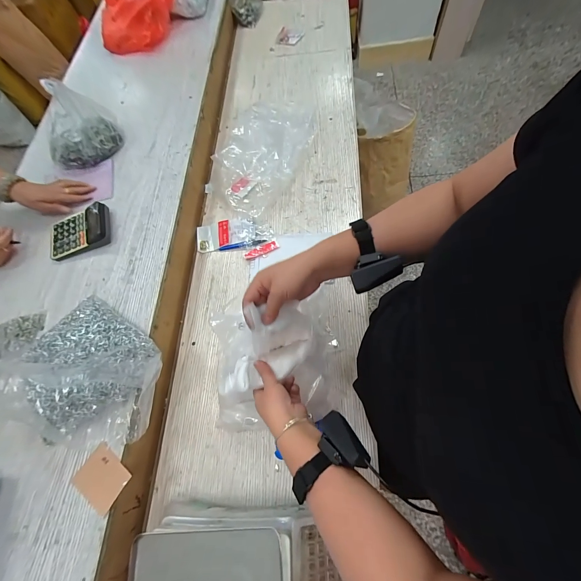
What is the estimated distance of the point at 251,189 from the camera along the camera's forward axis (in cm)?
77.1

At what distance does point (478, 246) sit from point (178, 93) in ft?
3.046

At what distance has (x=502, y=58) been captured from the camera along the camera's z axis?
6.298ft

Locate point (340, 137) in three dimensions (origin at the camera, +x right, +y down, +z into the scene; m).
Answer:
(0.146, -0.441, 0.822)

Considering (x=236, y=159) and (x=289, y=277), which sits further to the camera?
(x=236, y=159)

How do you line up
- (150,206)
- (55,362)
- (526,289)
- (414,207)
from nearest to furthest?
1. (526,289)
2. (414,207)
3. (55,362)
4. (150,206)

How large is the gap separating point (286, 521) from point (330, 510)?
0.186 metres

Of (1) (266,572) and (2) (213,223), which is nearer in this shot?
(1) (266,572)

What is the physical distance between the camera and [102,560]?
0.439m

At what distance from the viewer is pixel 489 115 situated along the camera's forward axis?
5.840ft

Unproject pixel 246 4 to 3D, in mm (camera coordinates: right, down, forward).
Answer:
(-162, -1060, 1058)

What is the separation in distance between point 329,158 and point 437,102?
165.2 cm

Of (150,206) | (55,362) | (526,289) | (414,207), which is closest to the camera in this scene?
(526,289)

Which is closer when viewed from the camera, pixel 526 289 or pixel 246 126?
pixel 526 289

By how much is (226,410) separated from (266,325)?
202 millimetres

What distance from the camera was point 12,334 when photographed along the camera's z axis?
1.931 feet

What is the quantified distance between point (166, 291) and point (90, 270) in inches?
7.52

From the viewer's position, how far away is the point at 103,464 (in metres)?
0.498

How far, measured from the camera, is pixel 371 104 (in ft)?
3.644

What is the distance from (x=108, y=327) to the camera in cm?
53.8

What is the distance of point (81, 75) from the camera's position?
89.0 centimetres

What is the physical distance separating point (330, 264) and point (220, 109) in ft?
2.645

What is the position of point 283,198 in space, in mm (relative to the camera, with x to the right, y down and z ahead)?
(-19, -256, 789)
